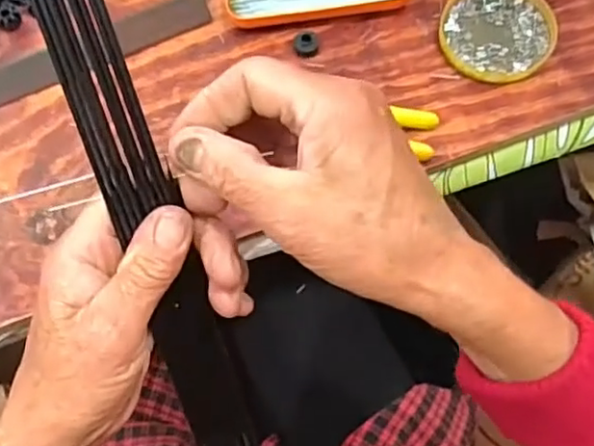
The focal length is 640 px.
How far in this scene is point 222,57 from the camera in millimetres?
494

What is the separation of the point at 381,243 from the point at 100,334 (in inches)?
4.60

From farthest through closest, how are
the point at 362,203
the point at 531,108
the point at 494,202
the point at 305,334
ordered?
the point at 494,202, the point at 305,334, the point at 531,108, the point at 362,203

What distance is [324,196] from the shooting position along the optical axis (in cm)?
23.9

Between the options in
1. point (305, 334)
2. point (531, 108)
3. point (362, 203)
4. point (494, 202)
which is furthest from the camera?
point (494, 202)

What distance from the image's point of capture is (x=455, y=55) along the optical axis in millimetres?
485

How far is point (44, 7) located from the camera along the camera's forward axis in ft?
0.736

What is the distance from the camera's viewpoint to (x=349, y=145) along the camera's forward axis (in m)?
0.235

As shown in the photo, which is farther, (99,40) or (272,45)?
(272,45)

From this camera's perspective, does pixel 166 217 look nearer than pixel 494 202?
Yes

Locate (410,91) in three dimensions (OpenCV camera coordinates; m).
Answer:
(0.085, -0.098, 0.480)

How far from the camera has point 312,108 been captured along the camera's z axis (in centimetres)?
23.8

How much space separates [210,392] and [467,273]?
0.430m

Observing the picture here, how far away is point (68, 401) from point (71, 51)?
0.139 metres

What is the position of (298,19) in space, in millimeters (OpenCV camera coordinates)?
(1, -159, 503)

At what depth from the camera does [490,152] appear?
47.3cm

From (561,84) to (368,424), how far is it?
30.1 cm

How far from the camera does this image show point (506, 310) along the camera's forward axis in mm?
242

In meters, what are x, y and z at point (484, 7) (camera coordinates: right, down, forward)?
(0.146, -0.168, 0.503)

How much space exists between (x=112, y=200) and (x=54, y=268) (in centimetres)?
3.7

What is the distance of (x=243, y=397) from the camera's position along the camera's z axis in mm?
614

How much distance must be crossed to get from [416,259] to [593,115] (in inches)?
12.45
